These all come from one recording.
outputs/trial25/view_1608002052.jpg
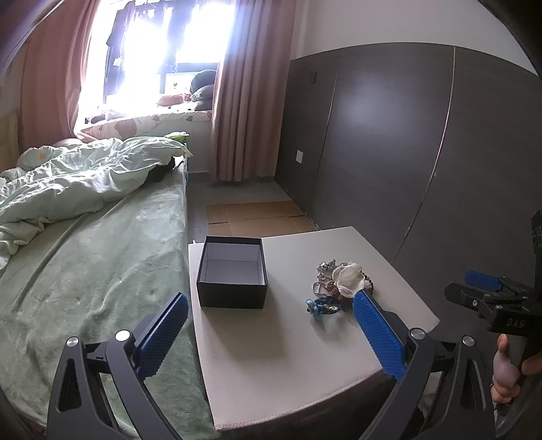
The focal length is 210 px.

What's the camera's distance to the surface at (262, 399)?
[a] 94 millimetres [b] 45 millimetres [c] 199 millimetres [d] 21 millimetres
c
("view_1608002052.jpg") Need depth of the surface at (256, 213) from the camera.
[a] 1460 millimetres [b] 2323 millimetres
a
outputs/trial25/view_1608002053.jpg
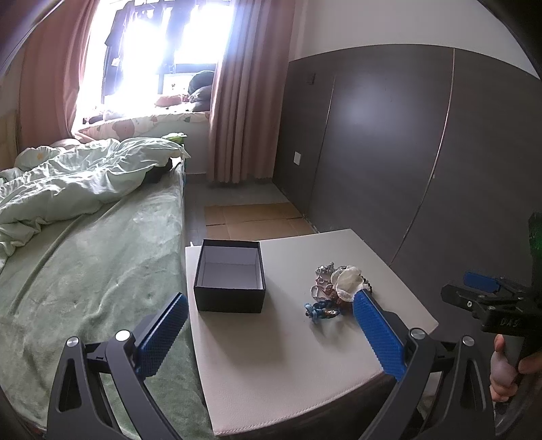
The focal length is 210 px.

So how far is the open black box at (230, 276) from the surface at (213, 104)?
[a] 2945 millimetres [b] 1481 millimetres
b
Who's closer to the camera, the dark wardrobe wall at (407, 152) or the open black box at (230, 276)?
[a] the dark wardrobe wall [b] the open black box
b
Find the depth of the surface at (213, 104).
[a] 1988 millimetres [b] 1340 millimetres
b
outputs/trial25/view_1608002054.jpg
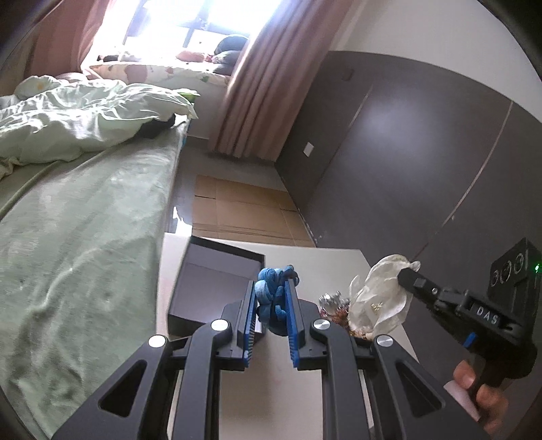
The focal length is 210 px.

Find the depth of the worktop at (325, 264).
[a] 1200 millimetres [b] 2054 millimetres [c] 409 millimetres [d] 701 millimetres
c
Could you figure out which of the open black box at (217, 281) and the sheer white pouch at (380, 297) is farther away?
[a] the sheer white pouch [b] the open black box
b
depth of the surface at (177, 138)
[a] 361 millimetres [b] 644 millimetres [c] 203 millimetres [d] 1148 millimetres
b
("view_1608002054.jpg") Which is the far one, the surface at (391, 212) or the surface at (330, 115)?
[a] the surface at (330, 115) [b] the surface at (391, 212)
a
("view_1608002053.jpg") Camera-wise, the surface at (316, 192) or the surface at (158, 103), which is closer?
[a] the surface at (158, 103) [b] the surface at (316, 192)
b
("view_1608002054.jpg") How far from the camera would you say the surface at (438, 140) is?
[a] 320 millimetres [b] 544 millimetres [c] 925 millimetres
b
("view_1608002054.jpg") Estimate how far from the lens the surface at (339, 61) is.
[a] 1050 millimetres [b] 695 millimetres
a
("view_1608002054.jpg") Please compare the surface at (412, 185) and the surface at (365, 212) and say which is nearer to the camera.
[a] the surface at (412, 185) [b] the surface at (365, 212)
a
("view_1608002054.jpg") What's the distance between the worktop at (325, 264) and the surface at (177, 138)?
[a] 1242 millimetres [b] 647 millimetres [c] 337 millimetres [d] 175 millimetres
b
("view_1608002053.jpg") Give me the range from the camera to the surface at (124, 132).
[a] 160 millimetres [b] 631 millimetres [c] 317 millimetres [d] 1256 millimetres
d
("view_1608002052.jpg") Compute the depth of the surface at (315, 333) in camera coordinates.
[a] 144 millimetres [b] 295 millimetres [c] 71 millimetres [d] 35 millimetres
b
